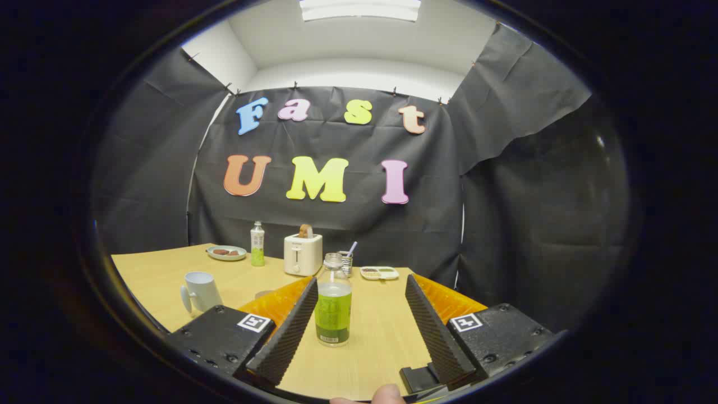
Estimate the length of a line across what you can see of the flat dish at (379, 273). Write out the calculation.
Real span ≈ 15.0 cm
Opposite edges: (360, 273), (399, 273)
Span in the image = 399 - 360 = 39 px
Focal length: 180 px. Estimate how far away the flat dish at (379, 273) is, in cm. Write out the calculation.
Distance = focal length × real span / span in the image = 180 × 15.0 / 39 = 69.2 cm
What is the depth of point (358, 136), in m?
1.05
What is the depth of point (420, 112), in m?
1.08
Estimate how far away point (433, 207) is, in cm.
96.4
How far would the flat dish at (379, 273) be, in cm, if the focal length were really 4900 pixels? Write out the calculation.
Distance = focal length × real span / span in the image = 4900 × 15.0 / 39 = 1884.6 cm
